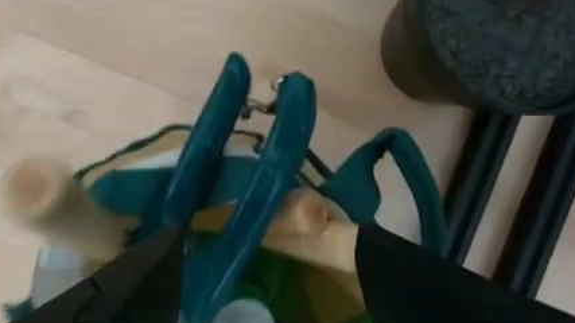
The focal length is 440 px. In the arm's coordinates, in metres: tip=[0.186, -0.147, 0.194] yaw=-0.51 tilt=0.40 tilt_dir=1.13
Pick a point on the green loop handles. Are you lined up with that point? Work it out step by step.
Green loop handles: pixel (267, 191)
Going straight down, the gripper lands at: (259, 223)
Error right in the picture ≈ 0.003 m
Error up in the picture ≈ 0.012 m
Picture right, in the arm's axes = (cos(yaw), sin(yaw)) = (cos(-0.51), sin(-0.51)) = (0.873, -0.488)
Picture up, in the arm's axes = (-sin(yaw), cos(yaw)) = (0.488, 0.873)
Move = error right × picture right + error up × picture up = 0.003 × (0.873, -0.488) + 0.012 × (0.488, 0.873) = (0.008, 0.009) m
Goal = tip + move = (0.186, -0.147) + (0.008, 0.009) = (0.194, -0.138) m
Distance to move = √(0.008² + 0.009²) = 0.012 m
Lined up (within 0.02 m)? 0.012 < 0.02, so yes
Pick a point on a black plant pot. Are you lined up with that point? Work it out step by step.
Black plant pot: pixel (515, 15)
Going straight down, the gripper lands at: (259, 223)
Error right in the picture ≈ 0.133 m
Error up in the picture ≈ 0.101 m
Picture right, in the arm's axes = (cos(yaw), sin(yaw)) = (cos(-0.51), sin(-0.51)) = (0.873, -0.488)
Picture up, in the arm's axes = (-sin(yaw), cos(yaw)) = (0.488, 0.873)
Move = error right × picture right + error up × picture up = 0.133 × (0.873, -0.488) + 0.101 × (0.488, 0.873) = (0.165, 0.023) m
Goal = tip + move = (0.186, -0.147) + (0.165, 0.023) = (0.351, -0.124) m
Distance to move = √(0.165² + 0.023²) = 0.167 m
Lined up (within 0.02 m)? 0.167 ≥ 0.02, so no
